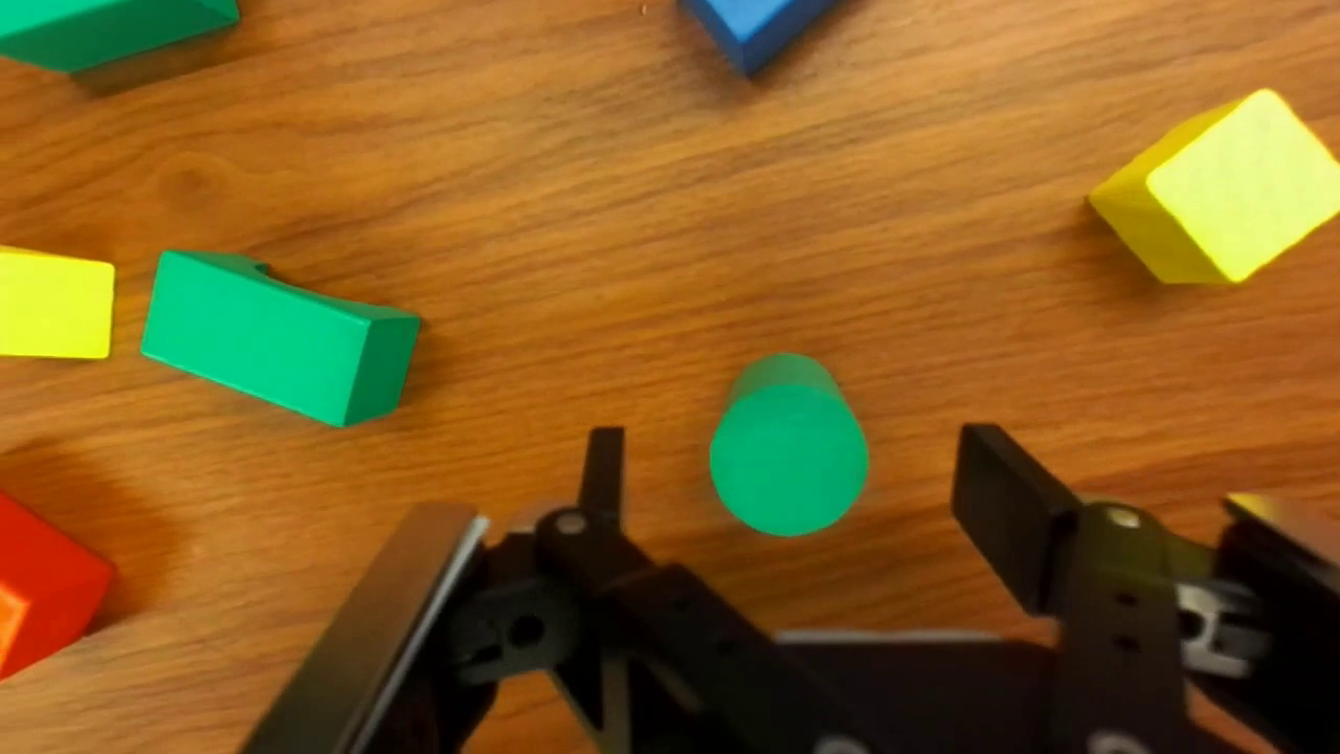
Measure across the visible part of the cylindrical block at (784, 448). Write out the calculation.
Real size ~ 3.1 cm
Edges: (715, 487), (851, 411)
Size in the image = sqrt((851 - 715)**2 + (487 - 411)**2) = 156 px
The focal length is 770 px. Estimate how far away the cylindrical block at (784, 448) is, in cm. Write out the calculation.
Depth = focal length * real size / size in the image = 770 * 3.1 / 156 = 15.3 cm
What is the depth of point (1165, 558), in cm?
11.0
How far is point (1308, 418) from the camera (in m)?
0.190
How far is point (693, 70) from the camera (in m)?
0.202
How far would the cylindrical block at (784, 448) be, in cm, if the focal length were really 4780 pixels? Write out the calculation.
Depth = focal length * real size / size in the image = 4780 * 3.1 / 156 = 95.0 cm
